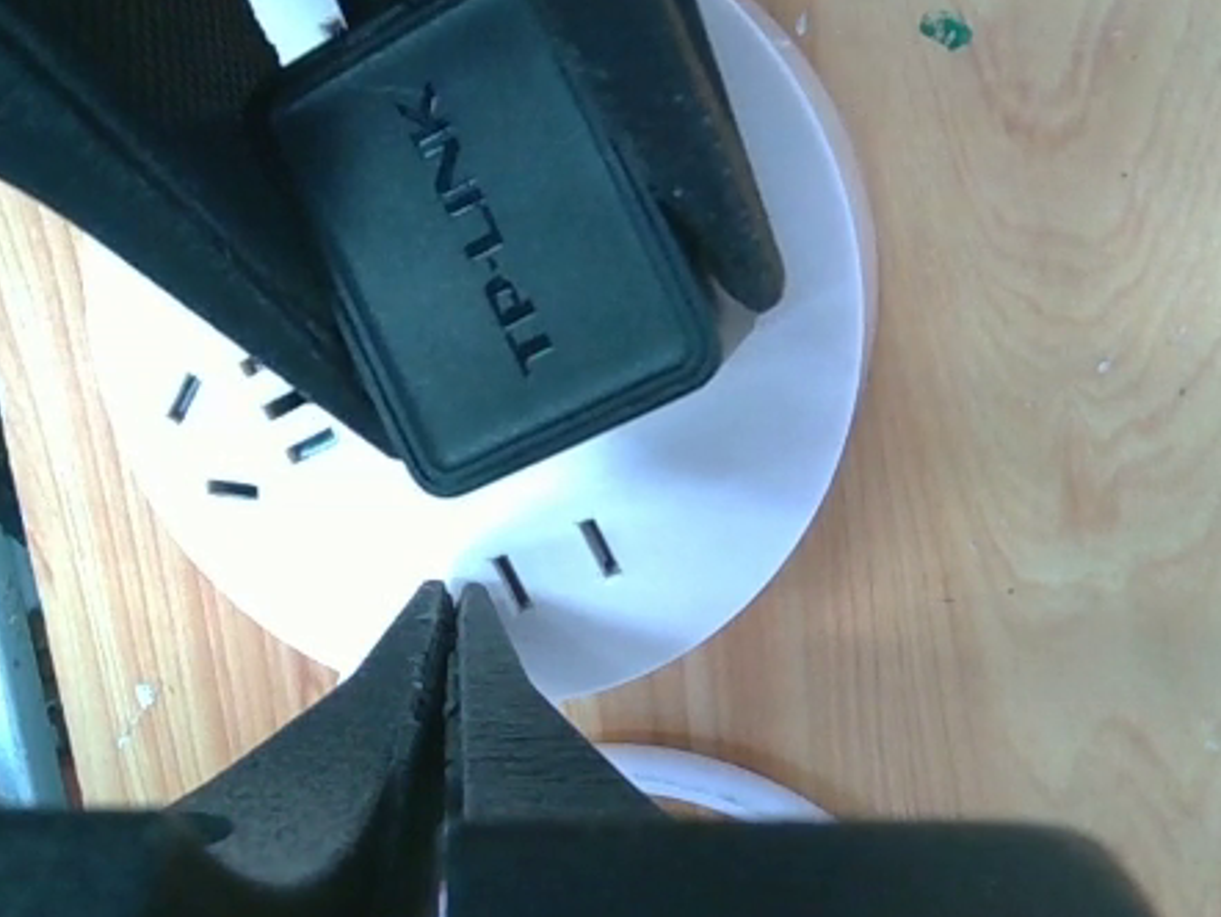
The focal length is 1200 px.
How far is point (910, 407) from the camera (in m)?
0.157
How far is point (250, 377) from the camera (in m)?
0.151
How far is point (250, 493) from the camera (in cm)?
15.6
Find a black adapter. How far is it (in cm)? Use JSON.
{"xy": [526, 310], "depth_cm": 8.6}
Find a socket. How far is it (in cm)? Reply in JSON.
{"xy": [622, 542], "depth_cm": 13.9}
